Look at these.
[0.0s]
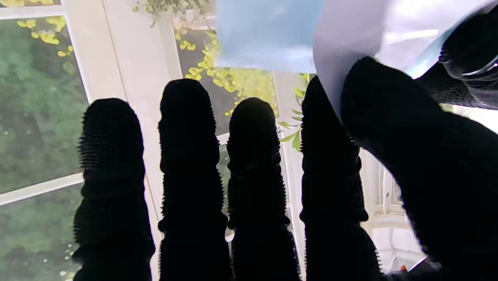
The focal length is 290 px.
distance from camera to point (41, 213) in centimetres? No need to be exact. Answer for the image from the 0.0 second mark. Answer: 38 cm.
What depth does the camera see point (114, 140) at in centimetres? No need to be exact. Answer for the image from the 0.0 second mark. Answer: 9 cm.
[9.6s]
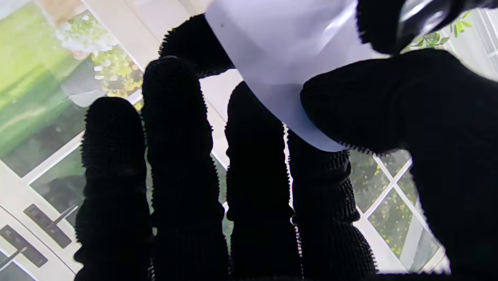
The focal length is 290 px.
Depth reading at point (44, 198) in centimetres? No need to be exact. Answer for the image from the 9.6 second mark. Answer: 38 cm.
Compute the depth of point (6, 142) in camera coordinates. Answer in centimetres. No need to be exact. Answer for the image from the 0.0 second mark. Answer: 34 cm.
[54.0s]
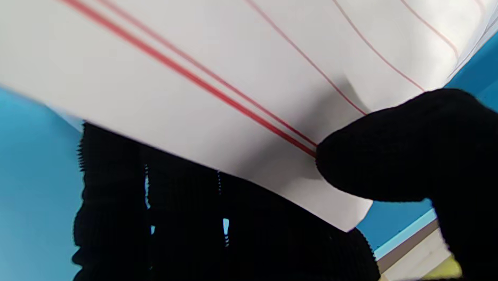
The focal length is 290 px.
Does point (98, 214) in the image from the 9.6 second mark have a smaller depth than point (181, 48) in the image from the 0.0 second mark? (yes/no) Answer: Yes.
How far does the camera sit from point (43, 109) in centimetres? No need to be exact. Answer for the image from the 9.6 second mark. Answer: 37 cm.
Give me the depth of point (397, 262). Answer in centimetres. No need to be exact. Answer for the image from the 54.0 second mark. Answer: 45 cm.
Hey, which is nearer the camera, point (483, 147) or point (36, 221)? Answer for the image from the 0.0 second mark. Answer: Point (483, 147).
